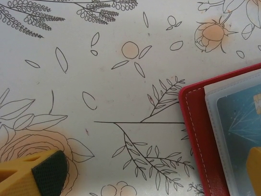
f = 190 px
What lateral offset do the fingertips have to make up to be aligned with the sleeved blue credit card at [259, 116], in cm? The side-to-side move that centers the gripper on the sleeved blue credit card at [259, 116] is 5.9 cm to the right.
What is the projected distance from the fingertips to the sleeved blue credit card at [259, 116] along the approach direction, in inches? The axial distance from the jaws to the sleeved blue credit card at [259, 116] is 0.8 in.
